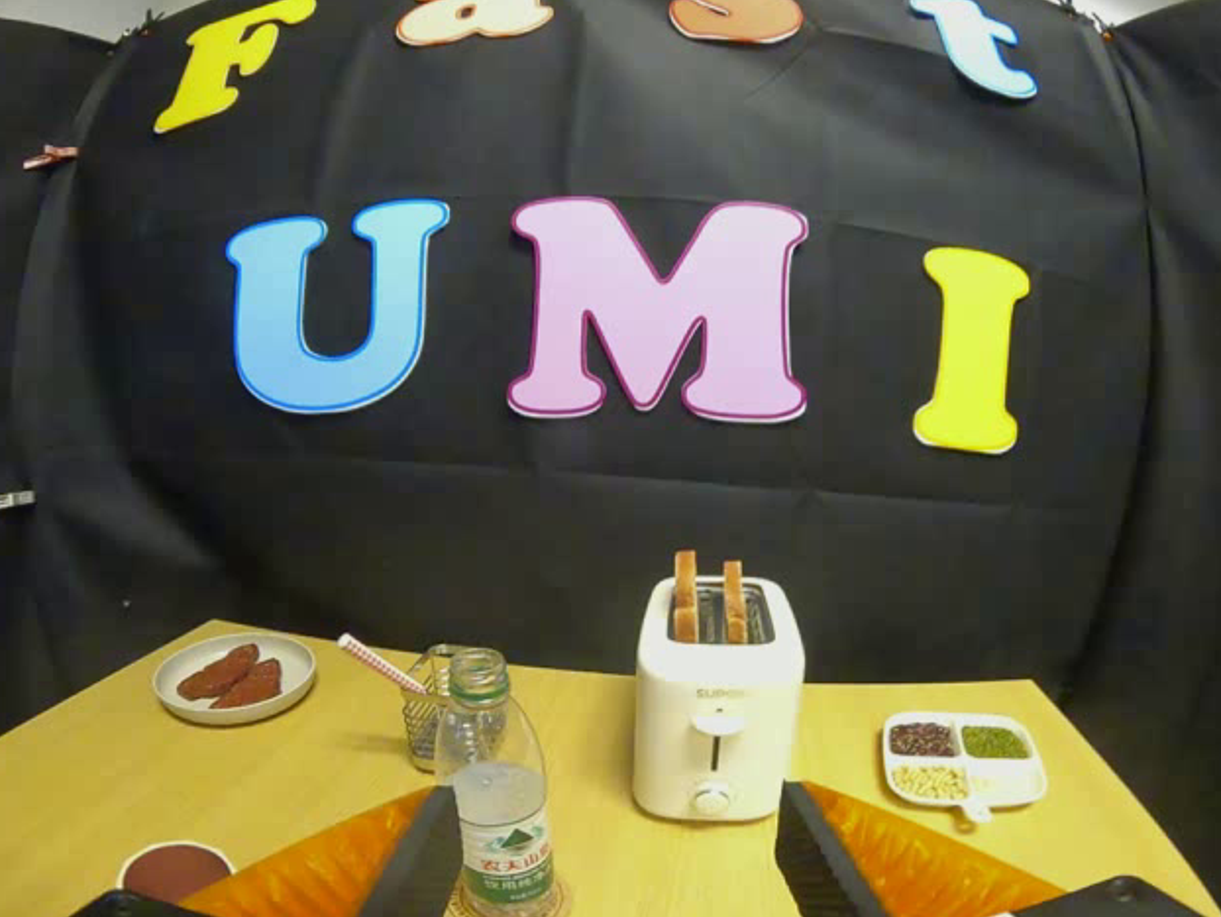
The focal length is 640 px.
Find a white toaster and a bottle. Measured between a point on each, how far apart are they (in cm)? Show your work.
White toaster: at (721, 688), depth ≈ 41.4 cm
Bottle: at (493, 770), depth ≈ 29.5 cm
Gap in the image plane ≈ 13.1 cm
Depth gap = 41.4 - 29.5 = 11.9 cm
Distance = sqrt(gap in the image plane^2 + depth gap^2) = sqrt(13.1^2 + 11.9^2) = 17.7 cm
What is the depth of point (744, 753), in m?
0.425
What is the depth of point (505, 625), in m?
0.797
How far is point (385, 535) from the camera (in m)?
0.781
